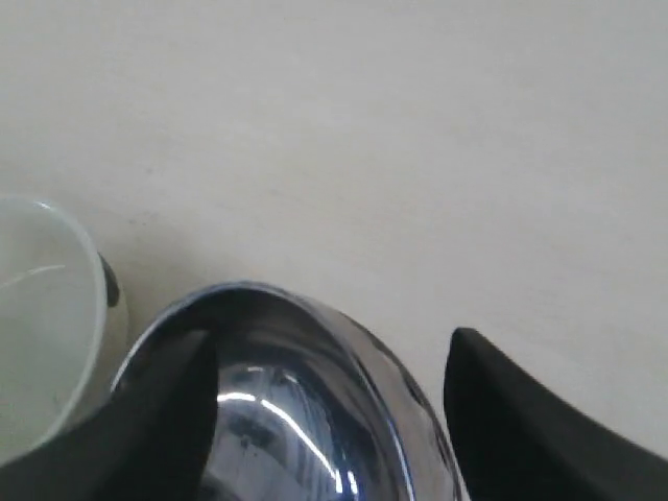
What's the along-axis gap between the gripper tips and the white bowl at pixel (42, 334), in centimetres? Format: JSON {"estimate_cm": 14.2}
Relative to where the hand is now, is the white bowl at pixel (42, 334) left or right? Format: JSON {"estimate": "left"}
